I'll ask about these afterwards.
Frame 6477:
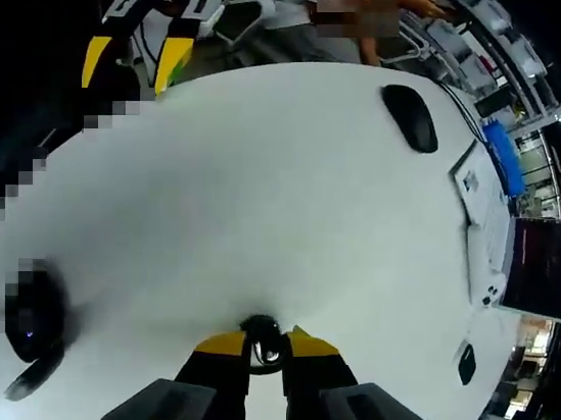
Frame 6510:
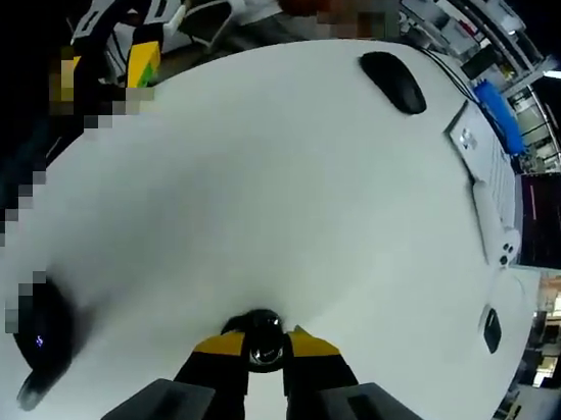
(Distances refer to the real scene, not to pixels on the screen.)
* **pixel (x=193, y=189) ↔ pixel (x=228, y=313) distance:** 3.1 in
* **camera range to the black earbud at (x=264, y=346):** 4.1 in
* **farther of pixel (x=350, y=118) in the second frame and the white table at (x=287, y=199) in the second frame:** pixel (x=350, y=118) in the second frame
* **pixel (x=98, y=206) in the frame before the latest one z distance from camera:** 4.2 in
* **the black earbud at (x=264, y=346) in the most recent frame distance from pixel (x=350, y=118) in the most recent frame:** 7.4 in
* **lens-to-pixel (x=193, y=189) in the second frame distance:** 5.0 in
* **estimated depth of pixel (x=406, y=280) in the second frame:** 5.9 in
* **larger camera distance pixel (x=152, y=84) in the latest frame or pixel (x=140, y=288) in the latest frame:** pixel (x=152, y=84) in the latest frame
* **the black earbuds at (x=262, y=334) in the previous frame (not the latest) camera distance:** 4.2 in
